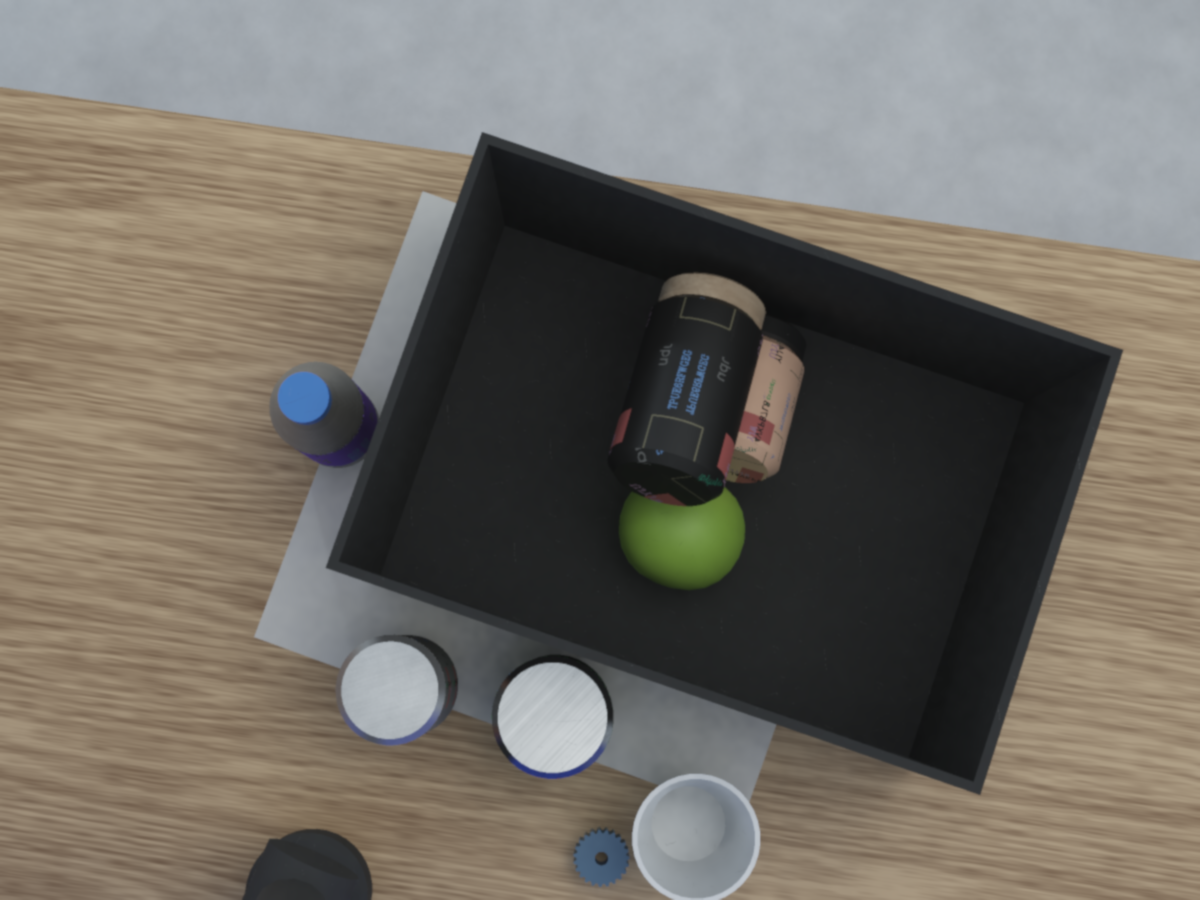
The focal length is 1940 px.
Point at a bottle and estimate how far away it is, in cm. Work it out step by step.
Location: (323, 414)
Endpoints: (299, 451), (349, 377)
Size in pixels = √((349 − 299)² + (451 − 377)²) = 89 px
True size ≈ 5.4 cm
Depth = focal length × true size / size in pixels = 1940 × 5.4 / 89 = 117.7 cm
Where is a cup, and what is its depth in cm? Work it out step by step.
Location: (696, 838)
Endpoints: (632, 837), (759, 837)
Size in pixels = 759 − 632 = 127 px
True size ≈ 7.8 cm
Depth = focal length × true size / size in pixels = 1940 × 7.8 / 127 = 119.1 cm
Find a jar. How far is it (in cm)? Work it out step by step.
Location: (688, 390)
Endpoints: (657, 501), (721, 277)
Size in pixels = √((721 − 657)² + (501 − 277)²) = 233 px
True size ≈ 14.0 cm
Depth = focal length × true size / size in pixels = 1940 × 14.0 / 233 = 116.6 cm
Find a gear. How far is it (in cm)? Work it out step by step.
Location: (605, 867)
Endpoints: (601, 829), (601, 885)
Size in pixels = 885 − 829 = 56 px
True size ≈ 3.6 cm
Depth = focal length × true size / size in pixels = 1940 × 3.6 / 56 = 124.7 cm
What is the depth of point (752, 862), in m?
1.175
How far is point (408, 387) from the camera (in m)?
1.110
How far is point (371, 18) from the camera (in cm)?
195.2
